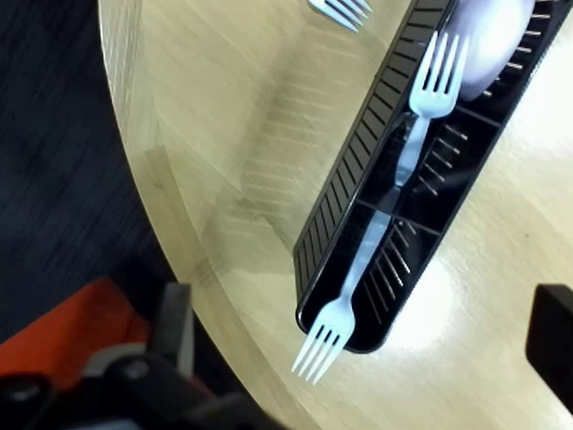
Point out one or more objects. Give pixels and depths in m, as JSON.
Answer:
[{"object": "white fork", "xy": [334, 323], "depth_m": 0.392}, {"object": "pale rounded utensil", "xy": [494, 32], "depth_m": 0.382}]

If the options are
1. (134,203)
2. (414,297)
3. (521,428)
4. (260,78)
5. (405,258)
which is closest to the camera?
(405,258)

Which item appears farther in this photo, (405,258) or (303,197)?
(303,197)

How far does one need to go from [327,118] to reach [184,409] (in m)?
0.392

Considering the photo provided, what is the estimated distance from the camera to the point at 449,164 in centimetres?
39.1

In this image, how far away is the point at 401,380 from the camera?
54.6cm

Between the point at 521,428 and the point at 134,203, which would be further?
the point at 134,203

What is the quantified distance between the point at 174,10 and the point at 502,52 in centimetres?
21.7

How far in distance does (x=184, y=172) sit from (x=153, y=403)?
1.255 ft

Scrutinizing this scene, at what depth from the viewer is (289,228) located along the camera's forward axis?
0.497 m

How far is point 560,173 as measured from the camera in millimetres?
503

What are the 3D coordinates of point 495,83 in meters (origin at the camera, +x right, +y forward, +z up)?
(0.127, 0.400, 0.081)

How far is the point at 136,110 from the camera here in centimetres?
45.8

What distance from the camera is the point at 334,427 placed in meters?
0.555

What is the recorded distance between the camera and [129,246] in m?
1.057

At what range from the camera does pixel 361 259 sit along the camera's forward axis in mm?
420

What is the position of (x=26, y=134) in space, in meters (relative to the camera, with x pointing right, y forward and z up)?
(-0.421, 0.991, 0.130)

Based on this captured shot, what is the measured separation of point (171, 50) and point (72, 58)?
59.0 cm
